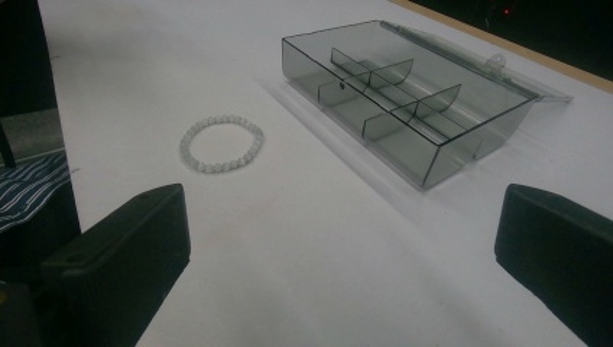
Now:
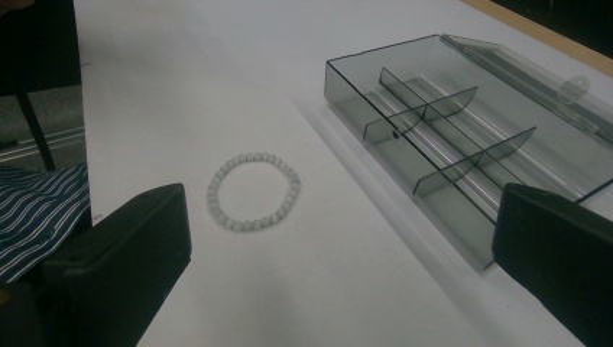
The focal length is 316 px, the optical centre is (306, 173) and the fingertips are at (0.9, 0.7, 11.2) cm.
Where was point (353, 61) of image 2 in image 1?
[306, 39]
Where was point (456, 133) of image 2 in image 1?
[400, 95]
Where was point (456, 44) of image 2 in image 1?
[393, 26]
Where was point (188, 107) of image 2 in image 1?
[158, 86]
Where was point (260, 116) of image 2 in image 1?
[226, 90]
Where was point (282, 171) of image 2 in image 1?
[247, 129]
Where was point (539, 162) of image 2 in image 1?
[469, 114]
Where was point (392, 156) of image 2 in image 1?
[344, 113]
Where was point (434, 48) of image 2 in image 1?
[375, 32]
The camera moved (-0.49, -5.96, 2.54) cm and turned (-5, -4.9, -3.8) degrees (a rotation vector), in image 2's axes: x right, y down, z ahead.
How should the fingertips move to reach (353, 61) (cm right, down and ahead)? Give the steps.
In image 1: (306, 39)
Lens distortion: small
Without the rotation = (306, 39) rotated by (5, 4.9, 3.8) degrees = (344, 6)
Disparity in y = 6 - 61 = -55 px
Pixels from centre = 6 - 173 = -167 px
Depth = (focal length * move down - pixels from centre * move ahead) / disparity = (316 * (-5.96) - (-167) * 2.54) / (-55) = (-1883.36 - (-424.18)) / (-55) = -1459.18 / (-55) = 26.5 cm
Right of the camera = (x - centre x) * depth / focal length = (353 - 306) * 26.5 / 316 = 3.9 cm
Down from the camera = (y - centre y) * depth / focal length = (61 - 173) * 26.5 / 316 = -9.4 cm
Offset = (right, down, depth) - fingertips = (3.9, -9.4, 26.5) - (0.9, 0.7, 11.2) = (3.0, -10.1, 15.3) cm
Would the fingertips close on that exact spot? no
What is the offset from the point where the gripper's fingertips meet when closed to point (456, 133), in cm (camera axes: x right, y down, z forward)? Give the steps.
In image 1: (400, 95)
Lens distortion: small
Without the rotation = (400, 95) rotated by (5, 4.9, 3.8) degrees = (439, 70)
Disparity in y = 70 - 133 = -63 px
Pixels from centre = 70 - 173 = -103 px
Depth = (focal length * move down - pixels from centre * move ahead) / disparity = (316 * (-5.96) - (-103) * 2.54) / (-63) = (-1883.36 - (-261.62)) / (-63) = -1621.74 / (-63) = 25.7 cm
Right of the camera = (x - centre x) * depth / focal length = (456 - 306) * 25.7 / 316 = 12.2 cm
Down from the camera = (y - centre y) * depth / focal length = (133 - 173) * 25.7 / 316 = -3.3 cm
Offset = (right, down, depth) - fingertips = (12.2, -3.3, 25.7) - (0.9, 0.7, 11.2) = (11.3, -4.0, 14.5) cm
Would the fingertips close on that exact spot? no
